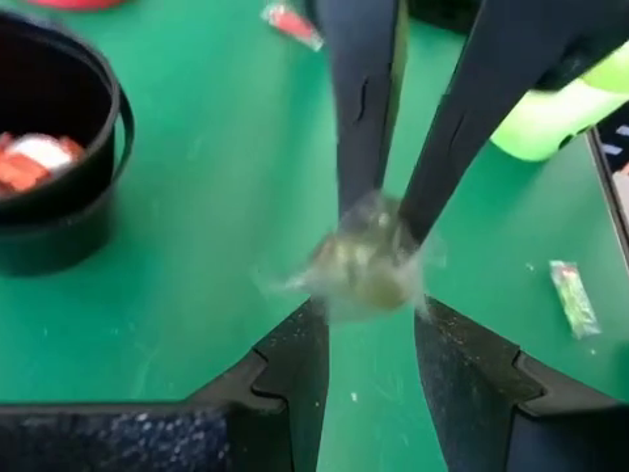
Comparing the spot at (490, 422) with the spot at (167, 245), the nearer to the camera is the spot at (490, 422).
The range from the camera to the spot at (488, 164) is 0.461 m.
Measured in 3D, the distance from the spot at (326, 137) to the spot at (488, 164) is 0.184 m.
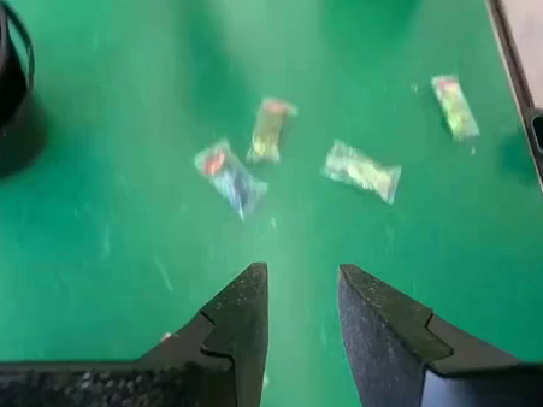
The range from the camera to the spot at (514, 245) is 0.393 m.
Measured in 3D, the distance from the spot at (296, 272) to the spot at (360, 151) is 0.140 m.
